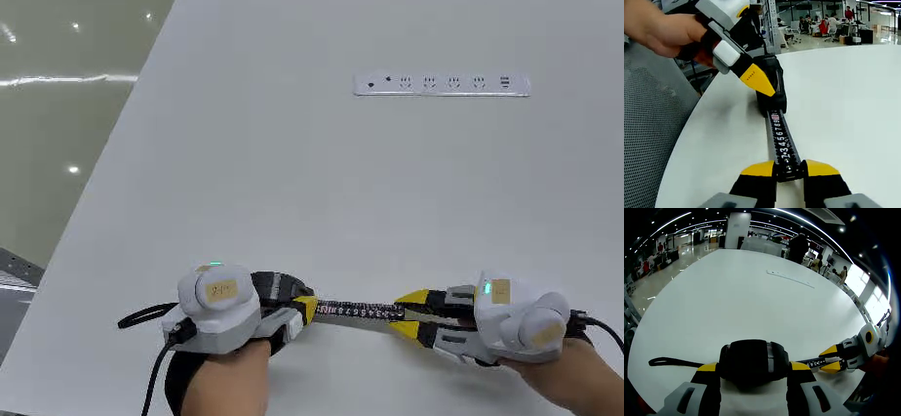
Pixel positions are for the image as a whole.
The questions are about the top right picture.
* **the blade near (779, 133) distance from lens:** 17 centimeters
* **distance from camera to the spot at pixel (849, 28):** 335 centimeters
* **the blade near (779, 133)–the spot at pixel (703, 33) distance:** 16 centimeters
* **camera-to-spot at pixel (703, 33) distance:** 17 centimeters
* **dist the spot at pixel (849, 28) to the spot at pixel (883, 36):** 163 centimeters
* **further back: the spot at pixel (768, 51) or the spot at pixel (668, 104):** the spot at pixel (768, 51)
